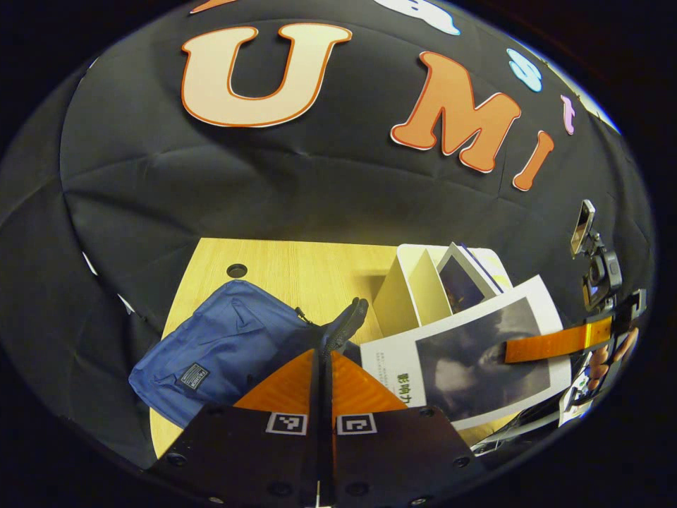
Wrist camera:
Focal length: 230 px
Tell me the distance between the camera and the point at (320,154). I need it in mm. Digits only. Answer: 458
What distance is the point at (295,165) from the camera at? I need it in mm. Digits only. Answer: 473
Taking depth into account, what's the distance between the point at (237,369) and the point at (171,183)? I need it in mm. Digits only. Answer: 494
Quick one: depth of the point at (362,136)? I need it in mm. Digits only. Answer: 431
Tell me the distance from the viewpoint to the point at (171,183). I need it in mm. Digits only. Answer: 414
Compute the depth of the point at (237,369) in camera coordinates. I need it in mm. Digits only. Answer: 265
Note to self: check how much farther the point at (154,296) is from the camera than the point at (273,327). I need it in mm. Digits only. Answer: 268
